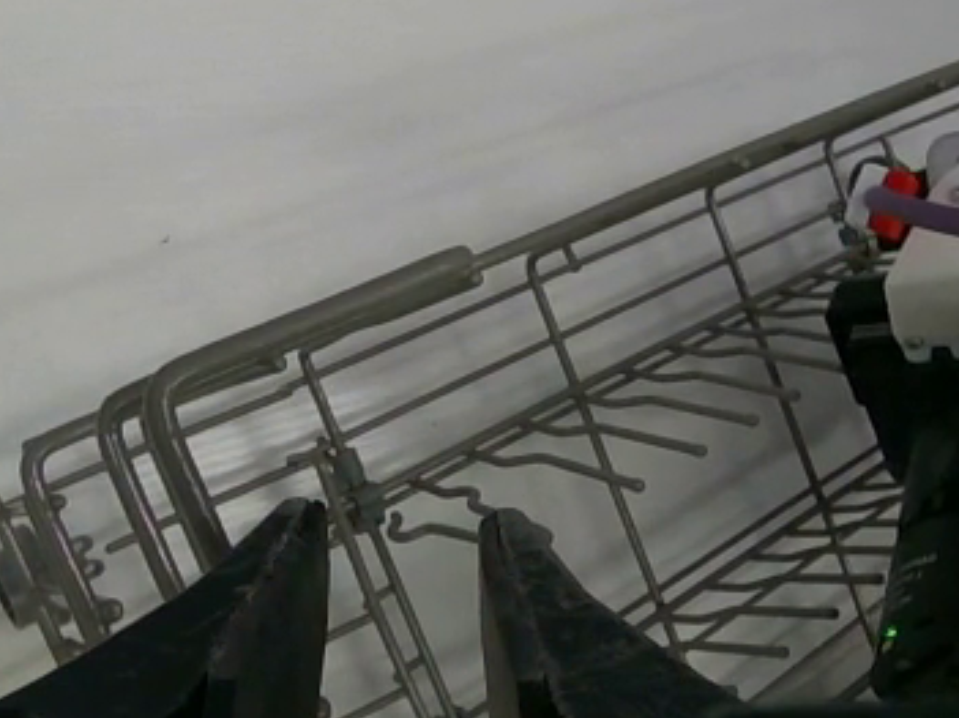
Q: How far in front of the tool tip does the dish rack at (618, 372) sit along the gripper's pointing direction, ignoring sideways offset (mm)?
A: 238 mm
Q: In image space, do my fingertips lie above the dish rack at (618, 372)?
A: no
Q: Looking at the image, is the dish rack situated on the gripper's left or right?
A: right
